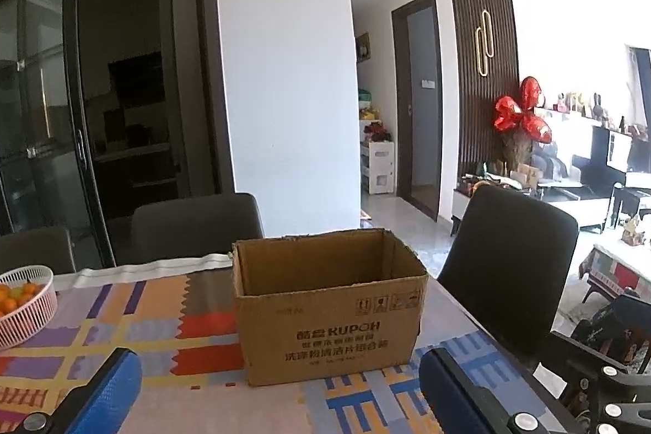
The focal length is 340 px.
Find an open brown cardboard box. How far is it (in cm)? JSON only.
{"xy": [328, 315], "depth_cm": 38.1}
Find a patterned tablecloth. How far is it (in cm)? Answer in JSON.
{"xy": [201, 430], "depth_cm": 36.8}
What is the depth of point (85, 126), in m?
1.400
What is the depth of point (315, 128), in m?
1.453
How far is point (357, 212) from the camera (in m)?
1.659
